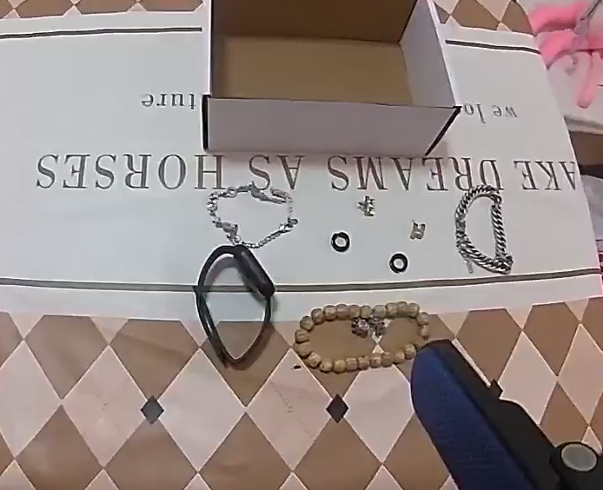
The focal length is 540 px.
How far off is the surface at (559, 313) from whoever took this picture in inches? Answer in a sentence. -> Its depth is about 15.6 inches.
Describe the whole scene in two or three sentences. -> Several bracelets and some small rings or earrings are spread out on a printed cloth with a diamond pattern and large lettering. An open box sits behind them, and part of a blue and black gripper reaches in from the lower right. Something pink and fluffy is partly visible at the upper right.
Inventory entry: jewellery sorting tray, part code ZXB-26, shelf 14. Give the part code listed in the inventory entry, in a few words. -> ZXB-26
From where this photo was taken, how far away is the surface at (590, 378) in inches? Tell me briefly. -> Roughly 15.1 inches.
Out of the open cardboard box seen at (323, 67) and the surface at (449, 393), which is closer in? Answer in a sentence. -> The surface at (449, 393) is closest.
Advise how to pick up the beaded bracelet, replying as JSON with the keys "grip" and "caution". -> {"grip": "Pinch a few beads gently on one side and lift straight up", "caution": "Avoid pulling hard, as the cord holding the beads could snap"}
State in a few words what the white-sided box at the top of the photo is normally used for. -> Holding and storing things
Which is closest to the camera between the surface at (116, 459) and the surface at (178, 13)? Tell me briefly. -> the surface at (116, 459)
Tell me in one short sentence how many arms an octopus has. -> An octopus has eight arms.
